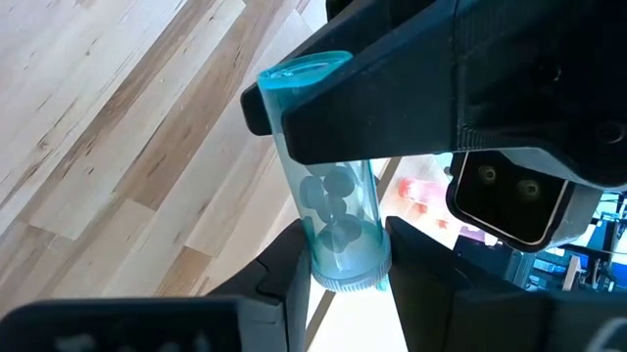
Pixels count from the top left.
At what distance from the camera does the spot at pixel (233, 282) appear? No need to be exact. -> 6 cm
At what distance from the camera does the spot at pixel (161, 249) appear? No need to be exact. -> 32 cm
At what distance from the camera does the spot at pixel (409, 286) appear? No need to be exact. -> 8 cm
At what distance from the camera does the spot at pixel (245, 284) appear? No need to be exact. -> 6 cm
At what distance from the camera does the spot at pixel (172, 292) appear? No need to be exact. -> 34 cm
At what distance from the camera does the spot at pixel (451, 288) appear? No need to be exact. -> 6 cm
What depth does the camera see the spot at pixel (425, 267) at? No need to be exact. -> 7 cm
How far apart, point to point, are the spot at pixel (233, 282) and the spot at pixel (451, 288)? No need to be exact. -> 4 cm
